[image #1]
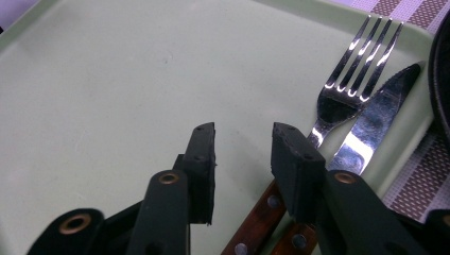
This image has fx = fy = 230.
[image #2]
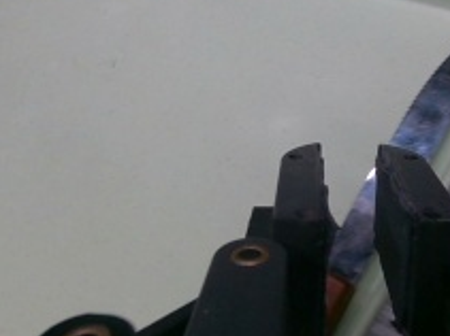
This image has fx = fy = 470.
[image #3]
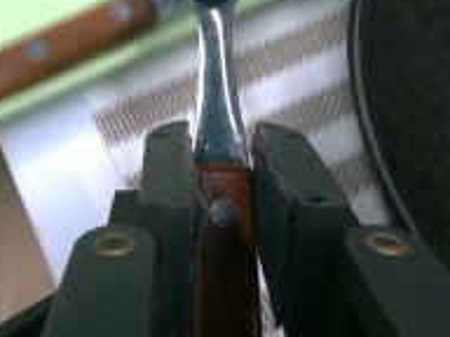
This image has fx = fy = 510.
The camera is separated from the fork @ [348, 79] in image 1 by 13.3 centimeters.
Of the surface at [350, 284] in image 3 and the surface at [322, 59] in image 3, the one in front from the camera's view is the surface at [350, 284] in image 3.
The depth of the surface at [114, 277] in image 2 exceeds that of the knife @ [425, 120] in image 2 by 2.7 centimeters.
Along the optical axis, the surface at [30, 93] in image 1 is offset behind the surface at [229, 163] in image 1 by 8.4 centimeters.
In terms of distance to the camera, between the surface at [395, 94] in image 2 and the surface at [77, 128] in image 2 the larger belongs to the surface at [77, 128] in image 2.
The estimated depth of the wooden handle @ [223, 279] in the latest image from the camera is 8.7 centimeters.
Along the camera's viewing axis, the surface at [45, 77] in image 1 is 22.5 centimeters out.
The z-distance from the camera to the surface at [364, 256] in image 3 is 7.1 centimeters.
